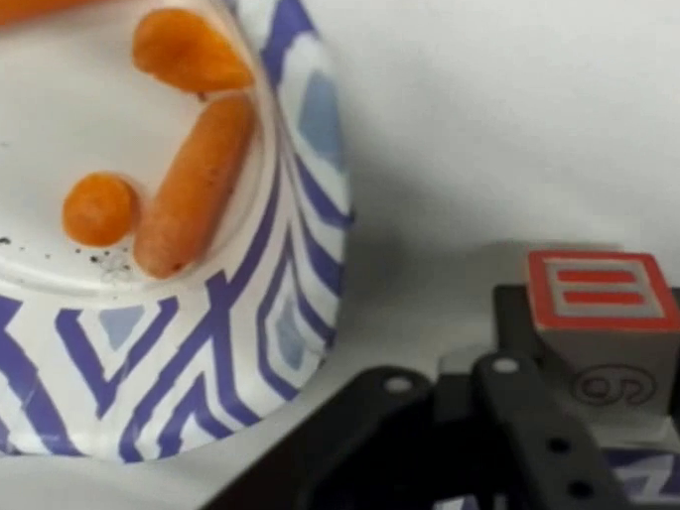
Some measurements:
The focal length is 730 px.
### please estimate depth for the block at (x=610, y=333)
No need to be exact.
13 centimetres

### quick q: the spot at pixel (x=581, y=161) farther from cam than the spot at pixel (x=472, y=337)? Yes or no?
No

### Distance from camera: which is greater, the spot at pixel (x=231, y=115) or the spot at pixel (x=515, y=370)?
The spot at pixel (x=231, y=115)

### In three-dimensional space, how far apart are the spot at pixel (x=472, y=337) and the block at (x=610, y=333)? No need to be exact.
6 centimetres

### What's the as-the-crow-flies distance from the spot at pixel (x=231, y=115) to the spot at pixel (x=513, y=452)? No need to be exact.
10 centimetres

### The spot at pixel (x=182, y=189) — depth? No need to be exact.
17 centimetres

